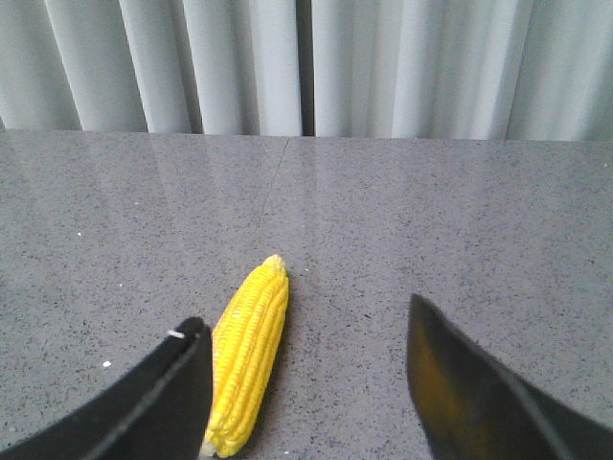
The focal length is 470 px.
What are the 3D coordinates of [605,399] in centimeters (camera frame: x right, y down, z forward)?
(21.0, 12.5, 33.0)

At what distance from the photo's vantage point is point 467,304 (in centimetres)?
41.0

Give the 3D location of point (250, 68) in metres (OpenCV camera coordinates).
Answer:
(-0.078, -0.220, 0.693)

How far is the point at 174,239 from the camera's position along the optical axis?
50.1 centimetres

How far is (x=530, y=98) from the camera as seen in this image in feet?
2.177

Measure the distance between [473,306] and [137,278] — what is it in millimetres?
307

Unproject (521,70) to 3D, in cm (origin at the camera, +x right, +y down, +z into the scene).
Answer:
(29.7, -20.2, 64.8)

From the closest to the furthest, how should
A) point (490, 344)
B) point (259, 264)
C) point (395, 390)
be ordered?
point (395, 390) → point (490, 344) → point (259, 264)

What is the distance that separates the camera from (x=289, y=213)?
0.536 m

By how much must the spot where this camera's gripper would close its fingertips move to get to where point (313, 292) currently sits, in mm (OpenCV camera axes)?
(6, 35, 311)

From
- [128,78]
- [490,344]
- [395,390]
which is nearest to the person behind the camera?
[395,390]

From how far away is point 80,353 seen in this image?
0.377m

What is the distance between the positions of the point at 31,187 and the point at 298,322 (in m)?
0.416

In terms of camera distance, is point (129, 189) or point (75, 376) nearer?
point (75, 376)

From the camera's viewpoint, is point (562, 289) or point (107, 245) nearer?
point (562, 289)

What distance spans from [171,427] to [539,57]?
2.262ft

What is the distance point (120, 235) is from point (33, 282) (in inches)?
3.71

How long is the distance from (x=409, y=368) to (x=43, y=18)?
0.761 meters

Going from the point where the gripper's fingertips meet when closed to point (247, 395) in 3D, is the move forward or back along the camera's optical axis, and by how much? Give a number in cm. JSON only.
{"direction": "forward", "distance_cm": 18.3}

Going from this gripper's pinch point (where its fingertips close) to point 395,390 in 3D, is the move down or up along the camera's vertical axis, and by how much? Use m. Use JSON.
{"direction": "down", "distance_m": 0.092}

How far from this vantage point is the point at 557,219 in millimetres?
508

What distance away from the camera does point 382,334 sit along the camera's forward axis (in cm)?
38.5

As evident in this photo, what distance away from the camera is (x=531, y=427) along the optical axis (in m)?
0.067

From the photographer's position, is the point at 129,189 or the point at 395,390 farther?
the point at 129,189

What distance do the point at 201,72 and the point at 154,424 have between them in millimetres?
672

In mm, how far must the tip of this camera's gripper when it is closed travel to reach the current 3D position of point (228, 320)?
239

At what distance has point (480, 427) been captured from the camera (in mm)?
76
